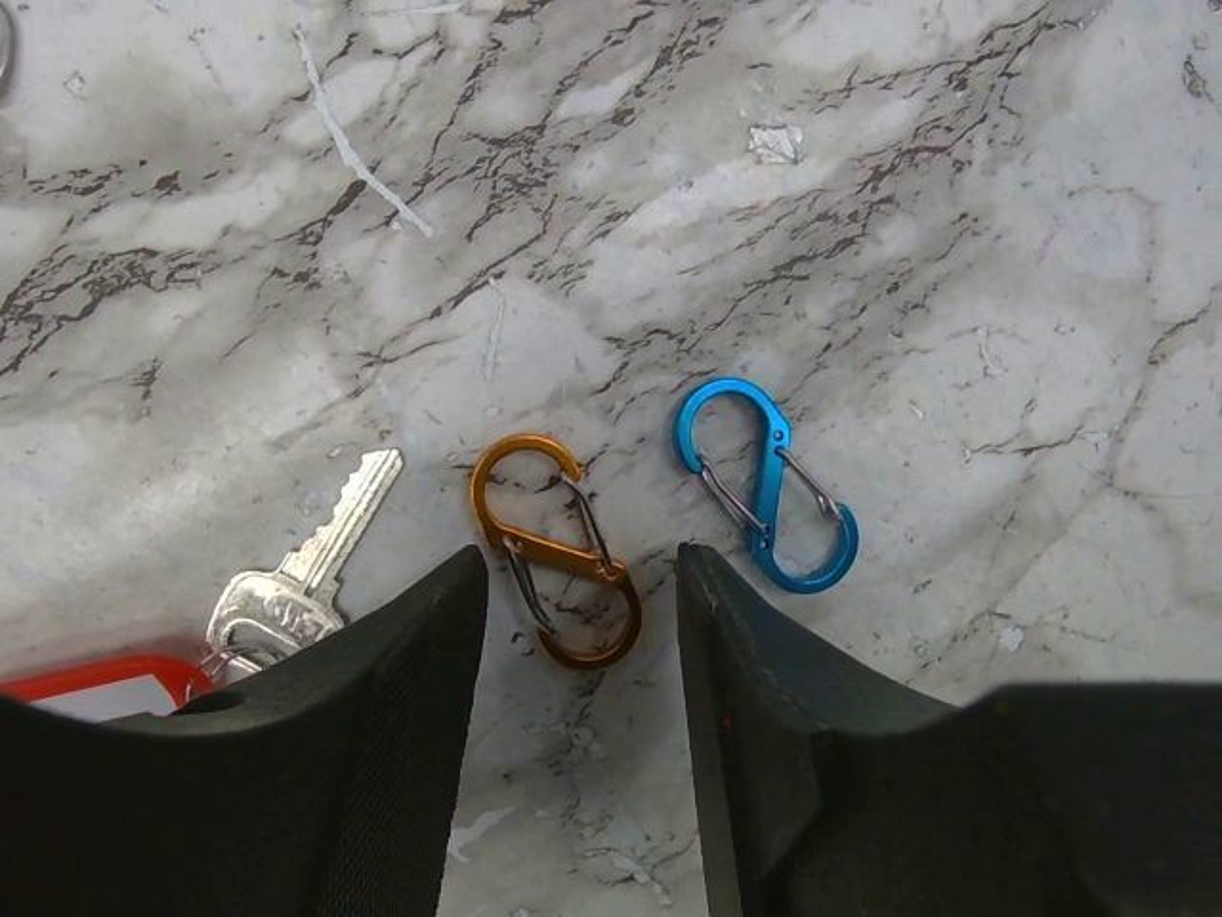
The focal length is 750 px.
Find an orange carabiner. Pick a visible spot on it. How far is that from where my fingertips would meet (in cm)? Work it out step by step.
Where the fingertips would meet: pixel (581, 562), depth ≈ 14.9 cm
Orange carabiner: pixel (527, 549), depth ≈ 15.2 cm
Ahead = object depth − fingertip depth = 15.2 − 14.9 = 0.3 cm
Right of the fingertips ≈ -1.1 cm
Down from the fingertips ≈ -0.2 cm
Total distance = √(ahead² + right² + down²) = √(0.3² + (-1.1)² + (-0.2)²) = 1.2 cm
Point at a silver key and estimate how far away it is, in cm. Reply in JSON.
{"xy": [287, 606], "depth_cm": 14.7}
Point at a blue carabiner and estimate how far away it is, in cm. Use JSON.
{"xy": [757, 516], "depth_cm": 15.5}
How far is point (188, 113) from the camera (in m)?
0.14
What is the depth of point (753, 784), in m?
0.07
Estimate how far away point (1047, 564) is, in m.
0.17
